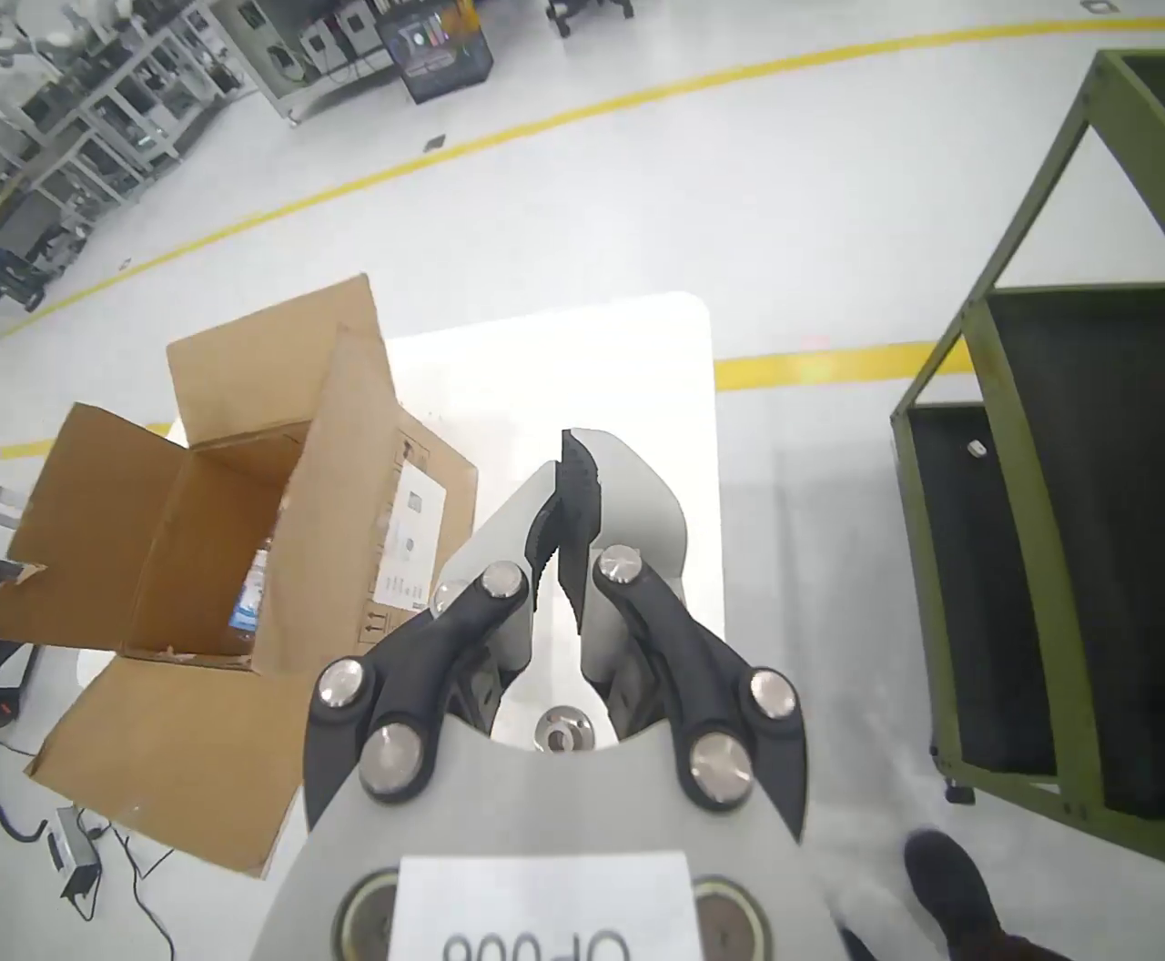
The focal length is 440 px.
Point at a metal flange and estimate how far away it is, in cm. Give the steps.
Position in the image: (562, 730)
Opposite edges: (535, 729), (593, 729)
Span in the image = 593 - 535 = 58 px
Actual span ≈ 5.6 cm
Distance from the camera = focal length · actual span / span in the image = 440 · 5.6 / 58 = 42.5 cm
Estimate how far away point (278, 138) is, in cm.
299.6
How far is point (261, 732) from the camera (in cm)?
29.7
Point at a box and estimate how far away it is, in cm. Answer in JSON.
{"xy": [207, 509], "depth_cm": 50.9}
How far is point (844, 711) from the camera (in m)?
0.835
